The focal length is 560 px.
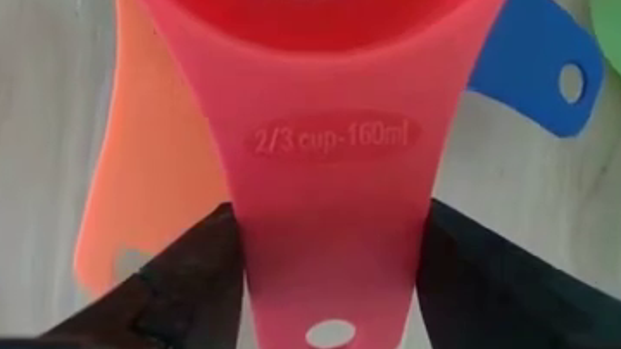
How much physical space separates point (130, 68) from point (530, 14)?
10.1 centimetres

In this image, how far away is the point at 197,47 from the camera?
0.077m

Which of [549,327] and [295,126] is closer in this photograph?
[549,327]

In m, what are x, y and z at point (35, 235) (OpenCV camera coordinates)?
(-0.084, 0.019, 0.167)

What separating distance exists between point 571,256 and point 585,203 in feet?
0.061

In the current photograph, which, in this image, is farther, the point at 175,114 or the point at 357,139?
the point at 175,114

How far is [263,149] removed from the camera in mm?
88

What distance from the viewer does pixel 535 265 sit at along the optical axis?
0.080m

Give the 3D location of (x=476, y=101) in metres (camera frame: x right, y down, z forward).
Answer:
(0.055, -0.025, 0.192)

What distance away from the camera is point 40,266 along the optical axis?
166mm

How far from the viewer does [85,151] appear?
0.170 meters

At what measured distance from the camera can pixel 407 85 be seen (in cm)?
8.4

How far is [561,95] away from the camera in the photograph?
15.0 centimetres

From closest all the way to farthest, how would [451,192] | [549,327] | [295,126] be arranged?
[549,327]
[295,126]
[451,192]

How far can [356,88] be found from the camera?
8.4 centimetres

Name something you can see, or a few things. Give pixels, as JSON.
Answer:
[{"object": "orange cup", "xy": [135, 194]}]

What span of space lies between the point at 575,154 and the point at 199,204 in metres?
0.131

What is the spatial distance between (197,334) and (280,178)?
0.031 meters
